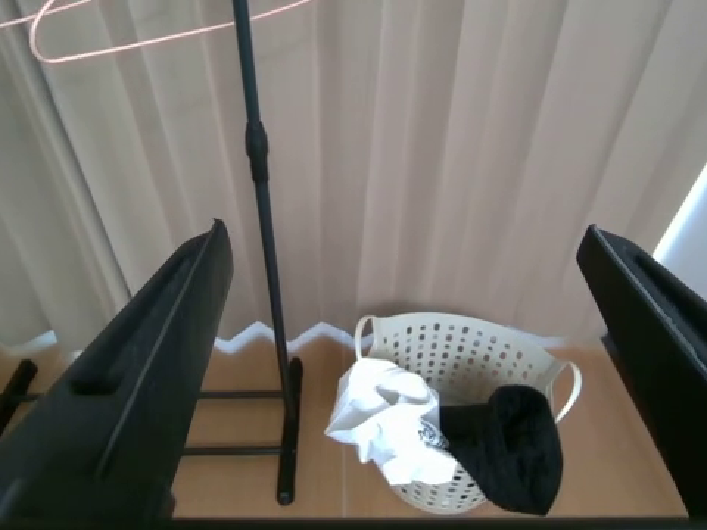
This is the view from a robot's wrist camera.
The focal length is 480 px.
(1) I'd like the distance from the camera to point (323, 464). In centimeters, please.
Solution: 120.2 cm
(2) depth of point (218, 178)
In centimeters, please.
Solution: 112.5 cm
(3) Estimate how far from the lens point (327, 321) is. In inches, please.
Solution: 58.7 in
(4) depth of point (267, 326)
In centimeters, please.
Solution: 148.2 cm
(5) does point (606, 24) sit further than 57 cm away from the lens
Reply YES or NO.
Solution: YES
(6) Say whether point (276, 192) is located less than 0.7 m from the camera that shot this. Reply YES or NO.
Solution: NO
